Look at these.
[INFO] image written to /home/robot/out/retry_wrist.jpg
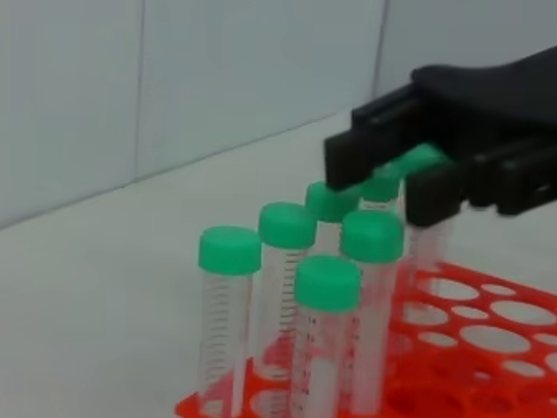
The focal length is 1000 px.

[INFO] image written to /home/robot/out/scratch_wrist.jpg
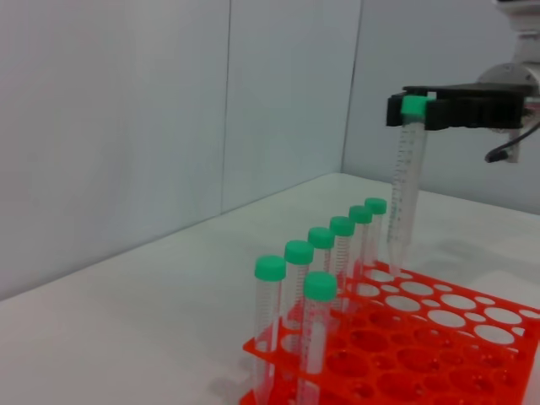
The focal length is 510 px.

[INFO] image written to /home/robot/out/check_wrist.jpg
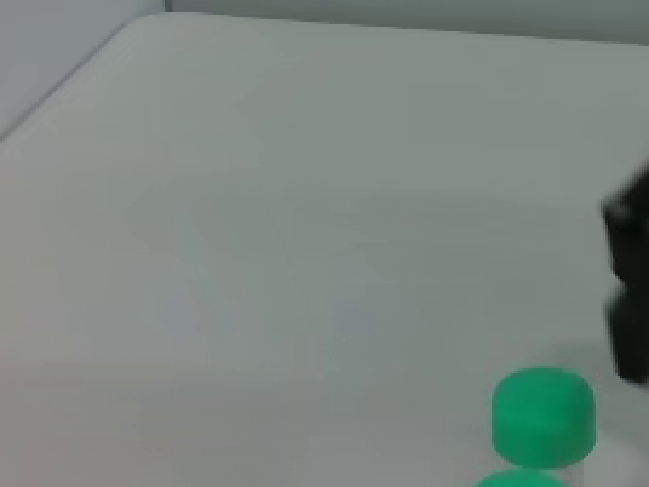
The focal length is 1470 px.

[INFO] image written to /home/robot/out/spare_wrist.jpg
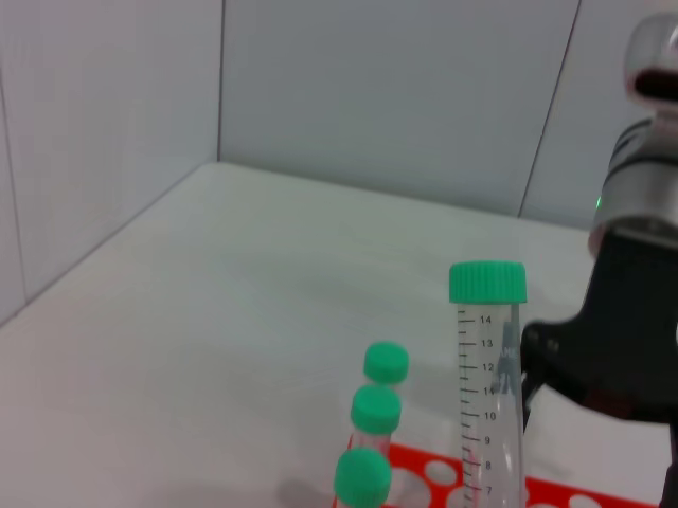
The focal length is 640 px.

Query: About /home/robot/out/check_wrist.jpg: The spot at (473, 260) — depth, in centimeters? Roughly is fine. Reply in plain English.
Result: 57 cm from the camera.
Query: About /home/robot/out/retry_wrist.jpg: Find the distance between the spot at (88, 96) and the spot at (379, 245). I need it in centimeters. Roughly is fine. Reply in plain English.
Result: 38 cm
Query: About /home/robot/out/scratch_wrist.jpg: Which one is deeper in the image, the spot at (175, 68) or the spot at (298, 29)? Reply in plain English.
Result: the spot at (298, 29)
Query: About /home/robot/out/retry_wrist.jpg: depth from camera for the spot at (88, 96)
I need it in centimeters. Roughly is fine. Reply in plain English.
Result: The spot at (88, 96) sits about 68 cm away.
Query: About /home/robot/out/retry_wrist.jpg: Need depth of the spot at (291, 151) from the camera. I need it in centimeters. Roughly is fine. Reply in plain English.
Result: The depth is 87 cm.
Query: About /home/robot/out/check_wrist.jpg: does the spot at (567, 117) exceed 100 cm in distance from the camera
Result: no
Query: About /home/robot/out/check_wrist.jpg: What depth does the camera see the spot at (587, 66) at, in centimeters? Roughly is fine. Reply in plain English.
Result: Estimated at 73 cm.
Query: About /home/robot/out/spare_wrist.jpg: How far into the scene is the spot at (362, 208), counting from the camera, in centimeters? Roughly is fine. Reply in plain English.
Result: 74 cm from the camera.
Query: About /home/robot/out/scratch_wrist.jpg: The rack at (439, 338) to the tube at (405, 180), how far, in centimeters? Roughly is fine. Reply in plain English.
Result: Looks like 13 cm.
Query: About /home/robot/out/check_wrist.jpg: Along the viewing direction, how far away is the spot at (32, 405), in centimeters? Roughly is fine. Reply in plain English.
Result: It's 50 cm away.
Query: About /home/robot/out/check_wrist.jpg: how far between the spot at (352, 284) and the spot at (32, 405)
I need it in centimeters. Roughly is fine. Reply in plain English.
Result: Roughly 13 cm.
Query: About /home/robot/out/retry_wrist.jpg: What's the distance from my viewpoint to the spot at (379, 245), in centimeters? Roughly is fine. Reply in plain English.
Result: I'd estimate 34 cm.
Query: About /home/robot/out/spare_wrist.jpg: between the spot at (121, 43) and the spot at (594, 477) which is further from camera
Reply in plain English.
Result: The spot at (121, 43), I'd say.
